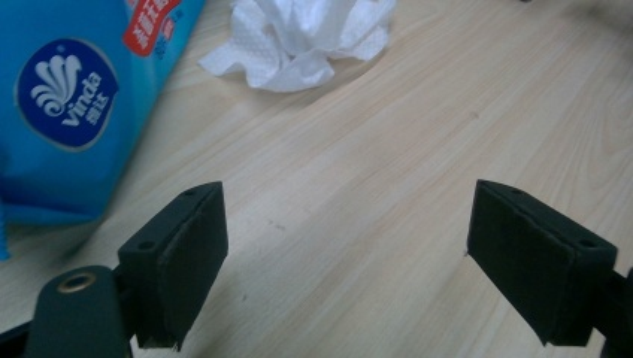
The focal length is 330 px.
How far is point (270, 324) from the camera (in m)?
0.12
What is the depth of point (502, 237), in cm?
8.1
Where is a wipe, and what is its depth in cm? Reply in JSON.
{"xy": [293, 33], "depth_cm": 16.7}
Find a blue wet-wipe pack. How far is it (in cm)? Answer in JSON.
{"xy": [91, 52], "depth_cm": 11.2}
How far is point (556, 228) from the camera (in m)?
0.07
